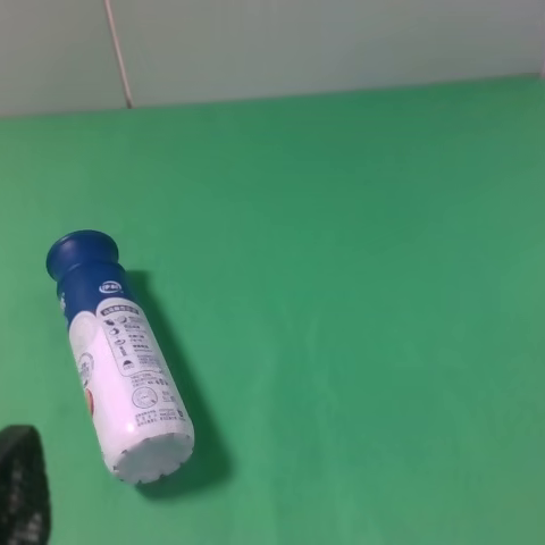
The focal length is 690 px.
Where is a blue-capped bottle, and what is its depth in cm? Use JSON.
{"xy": [120, 360], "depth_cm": 39.5}
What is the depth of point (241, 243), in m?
0.530
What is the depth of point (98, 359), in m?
0.400
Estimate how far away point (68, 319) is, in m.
0.439
